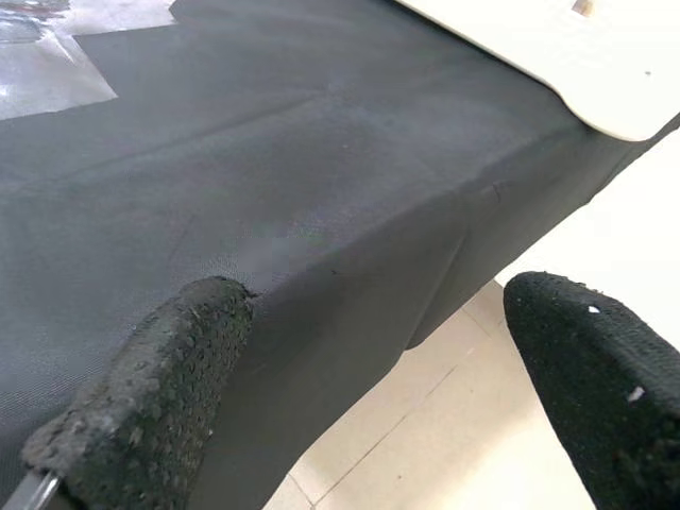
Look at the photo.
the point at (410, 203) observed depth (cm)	20
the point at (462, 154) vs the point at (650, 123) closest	point at (462, 154)
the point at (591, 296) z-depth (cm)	8
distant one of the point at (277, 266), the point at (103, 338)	point at (277, 266)
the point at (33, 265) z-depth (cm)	14
